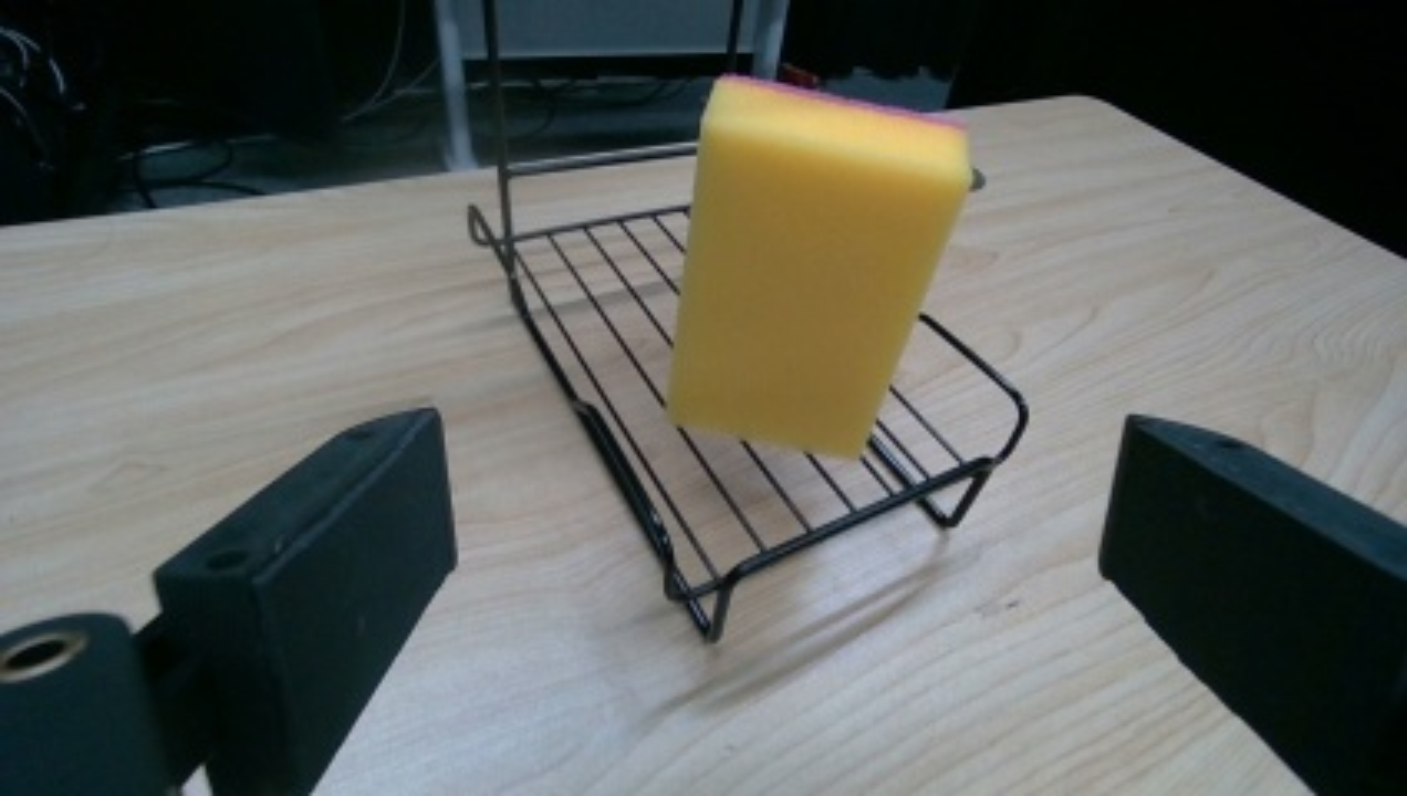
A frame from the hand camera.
Q: Tell me how long the yellow sponge located at (834, 177) is, end to end. Answer in m. Answer in a sentence.
A: I make the yellow sponge located at (834, 177) about 0.108 m.
Q: Would you mind estimating how wide the yellow sponge located at (834, 177) is, in m? Answer in a sentence.
A: I'd put it at 0.066 m.
Q: Guess how far the yellow sponge located at (834, 177) is from the lens. Answer in m. Answer in a sentence.
A: It's roughly 0.180 m from the lens.
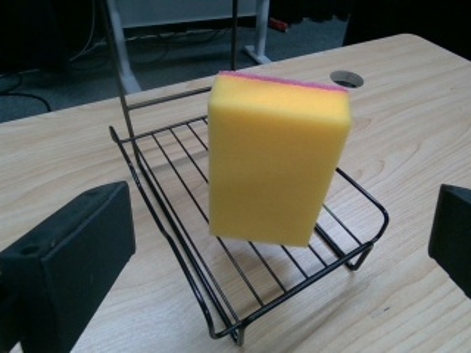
Q: Guess how far the yellow sponge located at (280, 119) is from the lens. Answer in m. Answer in a sentence.
A: It's roughly 0.150 m from the lens.
